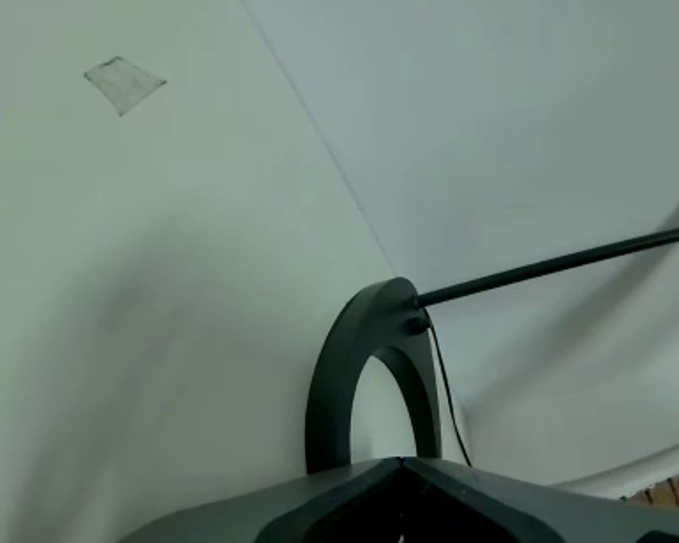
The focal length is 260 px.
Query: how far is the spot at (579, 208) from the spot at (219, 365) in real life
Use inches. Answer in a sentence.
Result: The actual distance between the spot at (219, 365) and the spot at (579, 208) is close to 11.1 inches.
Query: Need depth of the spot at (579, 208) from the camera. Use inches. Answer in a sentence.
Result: From the lens, the spot at (579, 208) is about 7.1 inches away.
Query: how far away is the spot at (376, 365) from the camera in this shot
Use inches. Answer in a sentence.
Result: The spot at (376, 365) lies at roughly 5.9 inches from the camera.
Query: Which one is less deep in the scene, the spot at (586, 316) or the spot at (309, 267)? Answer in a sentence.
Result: Between the spot at (586, 316) and the spot at (309, 267), the one that comes first in depth is the spot at (309, 267).
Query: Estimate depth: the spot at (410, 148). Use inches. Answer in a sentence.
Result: As far as I can tell, the spot at (410, 148) is 7.8 inches from the camera.
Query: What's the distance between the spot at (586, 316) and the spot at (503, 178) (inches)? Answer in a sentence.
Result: The distance from the spot at (586, 316) to the spot at (503, 178) is 8.0 inches.
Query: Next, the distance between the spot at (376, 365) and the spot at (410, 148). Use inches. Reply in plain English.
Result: Straight-line distance, the spot at (376, 365) to the spot at (410, 148): 6.4 inches.
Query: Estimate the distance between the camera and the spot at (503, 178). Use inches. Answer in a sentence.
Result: Measured from the camera, the spot at (503, 178) is 7.5 inches away.
